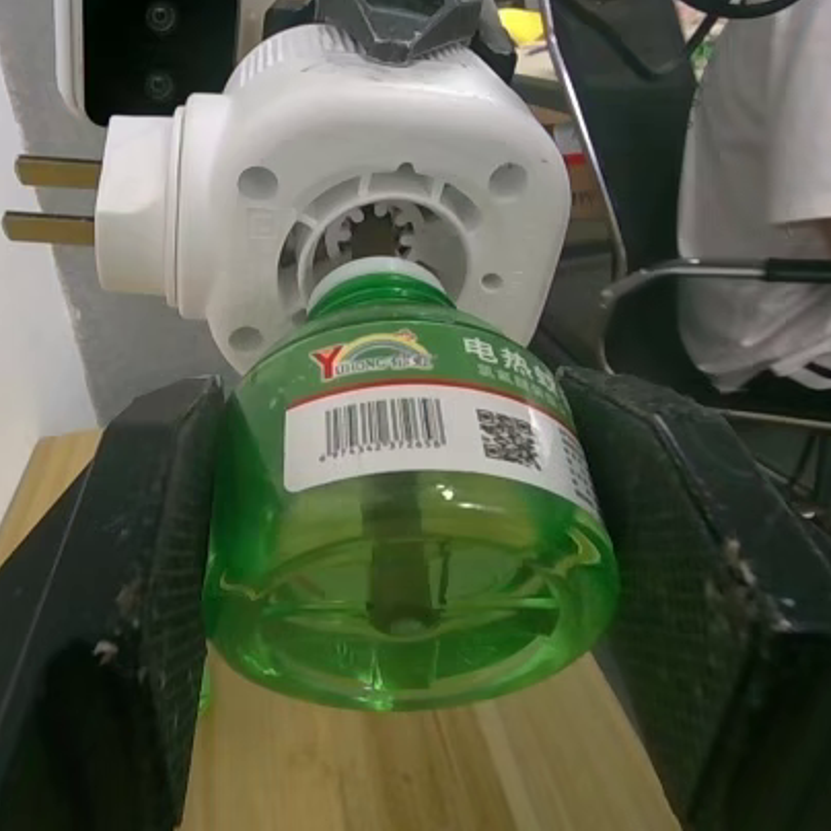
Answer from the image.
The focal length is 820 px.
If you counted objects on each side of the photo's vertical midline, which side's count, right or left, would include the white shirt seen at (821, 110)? right
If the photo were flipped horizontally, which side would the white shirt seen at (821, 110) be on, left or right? left
